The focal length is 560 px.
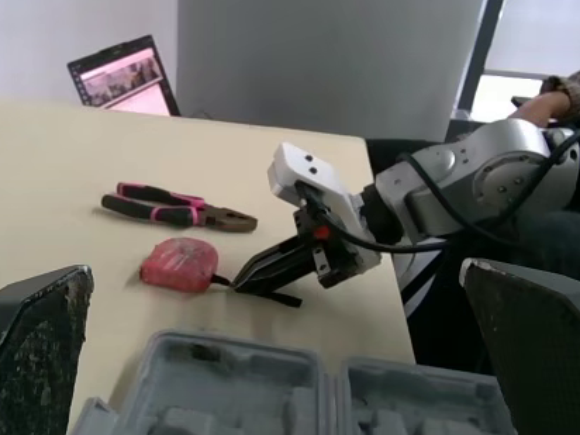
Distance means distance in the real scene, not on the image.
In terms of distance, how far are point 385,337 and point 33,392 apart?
1.168 feet

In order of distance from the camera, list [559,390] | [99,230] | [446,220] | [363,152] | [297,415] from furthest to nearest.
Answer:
[363,152] → [99,230] → [446,220] → [297,415] → [559,390]

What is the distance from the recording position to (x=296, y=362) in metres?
0.357

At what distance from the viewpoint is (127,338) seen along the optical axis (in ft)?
1.240

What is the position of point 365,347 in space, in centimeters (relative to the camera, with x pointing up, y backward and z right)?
(-9.0, -39.6, 5.2)

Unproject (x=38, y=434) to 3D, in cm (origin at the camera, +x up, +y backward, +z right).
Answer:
(-3.0, -7.3, -3.4)

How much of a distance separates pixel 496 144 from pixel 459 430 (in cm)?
17.7

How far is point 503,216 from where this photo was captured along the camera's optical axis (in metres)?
0.381

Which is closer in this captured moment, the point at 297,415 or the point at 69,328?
the point at 69,328

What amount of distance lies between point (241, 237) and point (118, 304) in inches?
5.52

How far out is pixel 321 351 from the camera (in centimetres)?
38.7

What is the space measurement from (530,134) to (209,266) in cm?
24.6

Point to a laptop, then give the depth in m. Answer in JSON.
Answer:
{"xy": [123, 75], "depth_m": 0.962}

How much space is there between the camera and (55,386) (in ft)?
0.262

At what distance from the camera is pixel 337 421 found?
31.9 centimetres

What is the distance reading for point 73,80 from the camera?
0.870 metres

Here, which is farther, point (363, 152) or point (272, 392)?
point (363, 152)

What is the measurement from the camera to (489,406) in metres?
0.357
